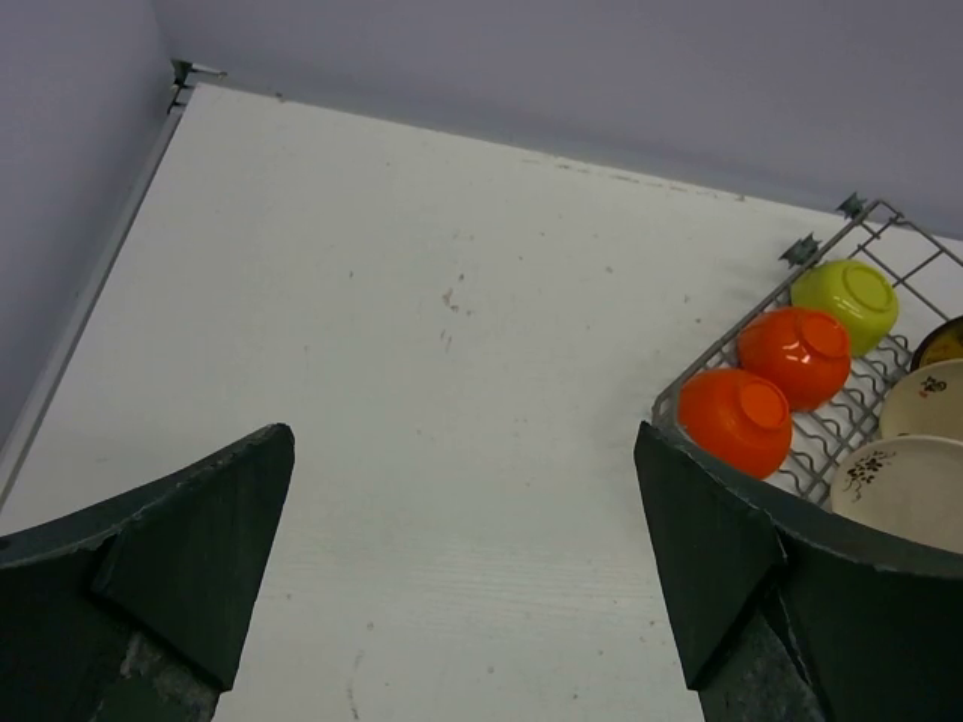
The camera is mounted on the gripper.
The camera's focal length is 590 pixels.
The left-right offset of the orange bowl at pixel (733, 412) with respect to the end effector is 21.8 cm to the right.
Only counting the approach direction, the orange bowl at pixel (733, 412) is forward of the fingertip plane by 22.2 cm.
